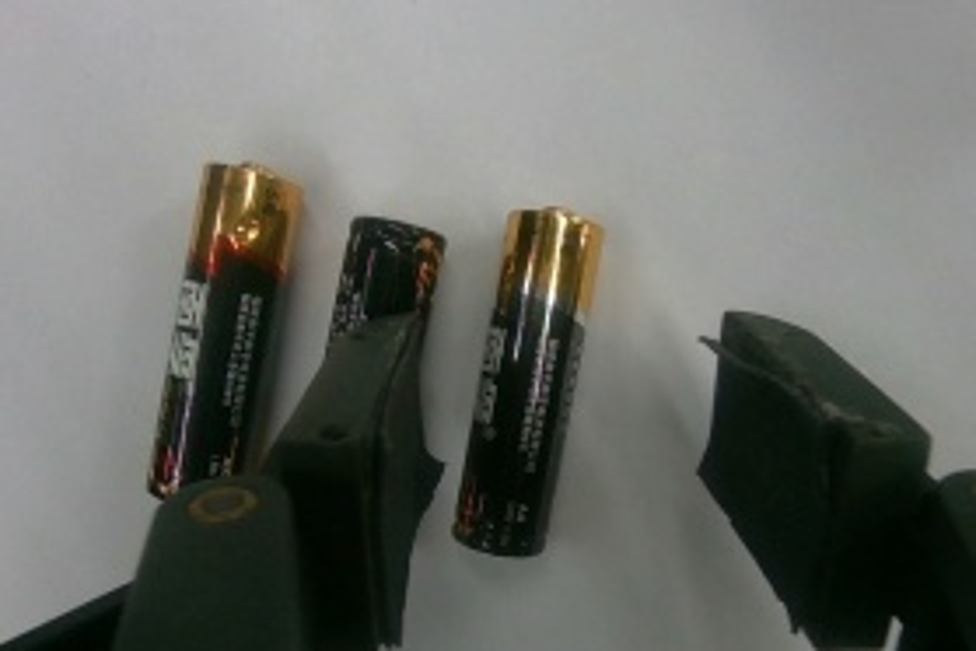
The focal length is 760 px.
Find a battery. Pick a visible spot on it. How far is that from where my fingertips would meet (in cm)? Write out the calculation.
Where the fingertips would meet: pixel (573, 436), depth ≈ 11.2 cm
Battery: pixel (554, 239), depth ≈ 10.8 cm
Forward = object depth − fingertip depth = 10.8 − 11.2 = -0.4 cm
Right of the fingertips ≈ -0.3 cm
Down from the fingertips ≈ -2.8 cm
Distance = √(forward² + right² + down²) = √((-0.4)² + (-0.3)² + (-2.8)²) = 2.8 cm
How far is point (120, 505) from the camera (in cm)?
12.2
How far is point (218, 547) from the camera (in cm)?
6.6
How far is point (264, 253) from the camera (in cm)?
10.9
